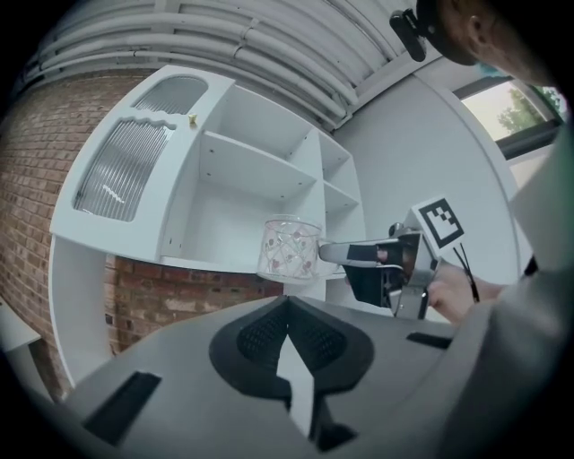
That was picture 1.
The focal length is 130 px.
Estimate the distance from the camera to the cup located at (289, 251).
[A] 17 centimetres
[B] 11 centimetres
A
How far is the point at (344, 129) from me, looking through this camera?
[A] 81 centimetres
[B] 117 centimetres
B
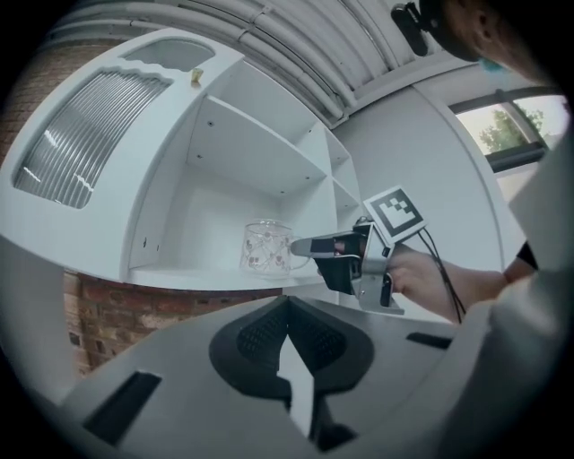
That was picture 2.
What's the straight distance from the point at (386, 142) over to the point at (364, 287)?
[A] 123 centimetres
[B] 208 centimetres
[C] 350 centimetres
A
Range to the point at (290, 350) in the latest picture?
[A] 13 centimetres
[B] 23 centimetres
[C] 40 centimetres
C
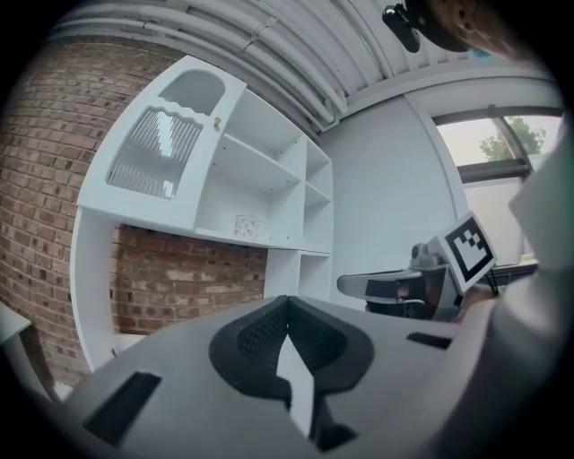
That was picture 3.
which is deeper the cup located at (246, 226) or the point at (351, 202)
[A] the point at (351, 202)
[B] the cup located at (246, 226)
A
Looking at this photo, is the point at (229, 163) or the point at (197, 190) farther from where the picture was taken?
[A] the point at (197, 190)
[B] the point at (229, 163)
B
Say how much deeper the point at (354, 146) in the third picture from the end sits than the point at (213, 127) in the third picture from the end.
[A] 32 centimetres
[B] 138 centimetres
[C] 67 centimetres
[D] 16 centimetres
C
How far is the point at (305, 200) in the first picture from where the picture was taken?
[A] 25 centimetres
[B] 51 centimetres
B
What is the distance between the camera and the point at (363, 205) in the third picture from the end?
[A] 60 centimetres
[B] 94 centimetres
B
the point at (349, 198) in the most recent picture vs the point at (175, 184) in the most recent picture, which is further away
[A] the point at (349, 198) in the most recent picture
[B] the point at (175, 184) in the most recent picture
A
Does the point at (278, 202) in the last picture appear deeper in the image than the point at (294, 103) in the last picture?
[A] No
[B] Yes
A
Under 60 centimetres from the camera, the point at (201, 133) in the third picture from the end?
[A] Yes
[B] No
A
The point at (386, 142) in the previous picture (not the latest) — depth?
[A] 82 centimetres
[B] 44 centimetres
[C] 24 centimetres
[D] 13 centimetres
A
